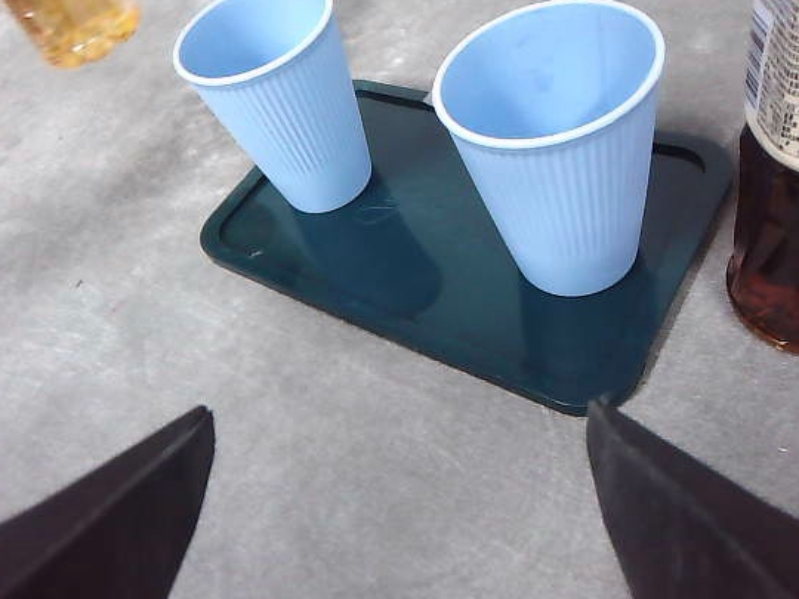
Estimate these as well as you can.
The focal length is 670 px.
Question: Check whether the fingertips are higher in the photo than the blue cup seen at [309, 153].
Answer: No.

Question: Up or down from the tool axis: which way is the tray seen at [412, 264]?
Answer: Shift down.

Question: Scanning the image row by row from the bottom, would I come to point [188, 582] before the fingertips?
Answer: Yes.

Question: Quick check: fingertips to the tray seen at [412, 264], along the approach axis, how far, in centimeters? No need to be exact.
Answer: About 22 centimeters.

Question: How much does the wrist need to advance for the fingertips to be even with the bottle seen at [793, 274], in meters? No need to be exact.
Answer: 0.11 meters in the pointing direction.

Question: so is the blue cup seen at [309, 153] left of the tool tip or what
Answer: Yes.

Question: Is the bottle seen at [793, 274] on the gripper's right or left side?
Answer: For the bottle seen at [793, 274], it's right.

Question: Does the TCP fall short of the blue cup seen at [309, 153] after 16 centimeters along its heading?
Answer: Yes.

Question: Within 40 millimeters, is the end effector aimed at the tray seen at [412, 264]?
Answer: No.

